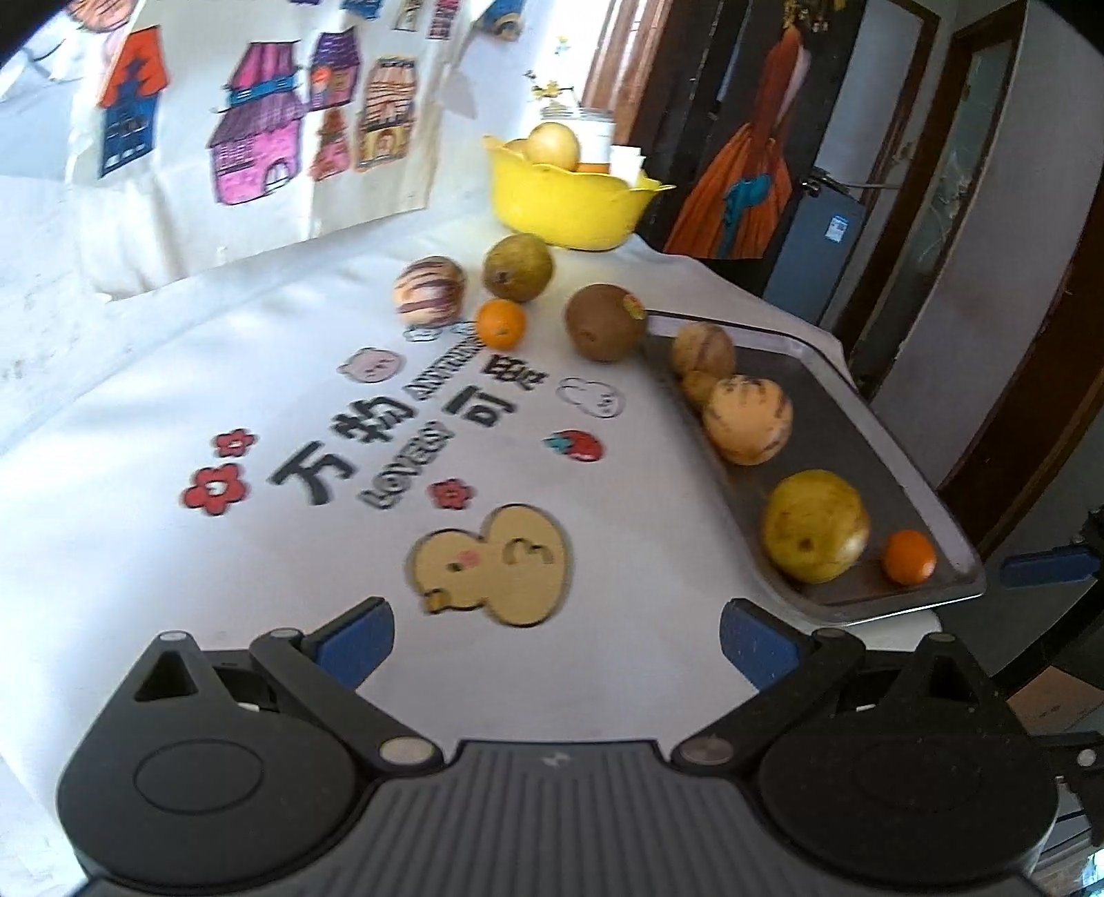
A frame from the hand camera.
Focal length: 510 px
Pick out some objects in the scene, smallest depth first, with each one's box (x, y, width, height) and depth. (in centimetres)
- yellow round fruit: [761, 470, 109, 114], 19.8 cm
- small orange fruit: [882, 530, 55, 56], 23.1 cm
- yellow round fruit: [704, 375, 89, 91], 26.5 cm
- striped beige fruit: [393, 256, 73, 71], 29.3 cm
- small orange fruit: [475, 299, 51, 52], 30.5 cm
- yellow round fruit: [680, 371, 40, 41], 31.4 cm
- brown round fruit: [564, 284, 83, 78], 31.6 cm
- striped beige fruit: [671, 322, 65, 57], 33.6 cm
- yellow green fruit: [483, 234, 72, 69], 35.3 cm
- gray tray: [644, 312, 341, 314], 35.4 cm
- yellow round fruit: [524, 122, 57, 49], 40.8 cm
- white jar: [541, 105, 74, 69], 43.8 cm
- yellow basket: [484, 136, 189, 115], 46.9 cm
- orange dress: [664, 26, 138, 233], 90.6 cm

